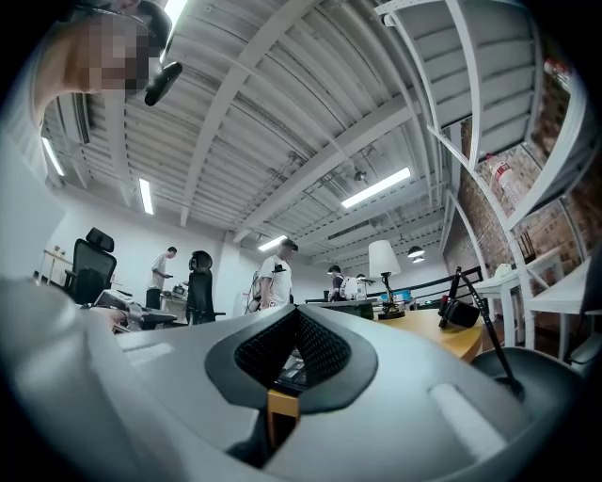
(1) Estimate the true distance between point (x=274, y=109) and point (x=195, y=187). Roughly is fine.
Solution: 2.1m.
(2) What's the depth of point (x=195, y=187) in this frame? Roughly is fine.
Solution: 2.4m.
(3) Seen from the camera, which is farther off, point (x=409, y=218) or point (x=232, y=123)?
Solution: Point (x=409, y=218).
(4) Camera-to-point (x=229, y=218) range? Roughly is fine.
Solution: 3.8m.
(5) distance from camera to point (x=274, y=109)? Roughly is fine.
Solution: 1.5m.
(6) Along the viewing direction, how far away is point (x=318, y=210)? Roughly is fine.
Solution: 3.5m.
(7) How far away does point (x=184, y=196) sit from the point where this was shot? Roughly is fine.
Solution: 2.5m.
